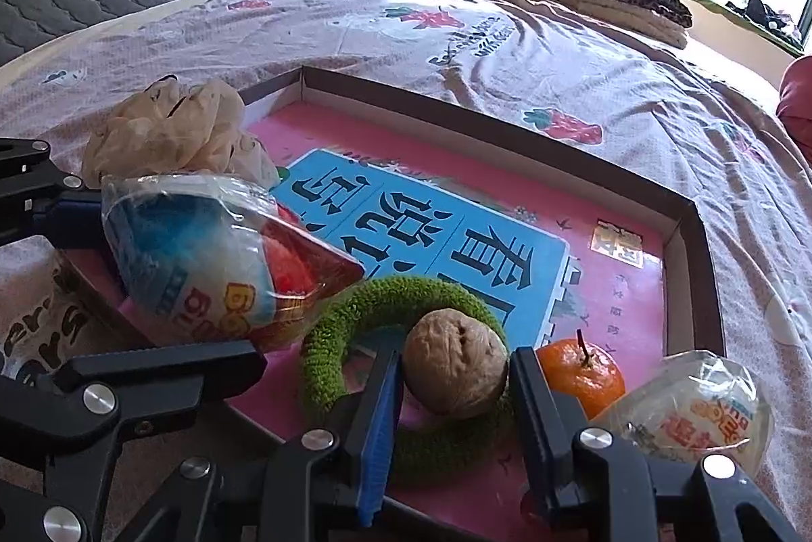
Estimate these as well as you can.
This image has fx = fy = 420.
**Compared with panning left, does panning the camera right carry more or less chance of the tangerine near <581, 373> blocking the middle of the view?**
more

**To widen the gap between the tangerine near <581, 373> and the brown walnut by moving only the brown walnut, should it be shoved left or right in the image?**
left

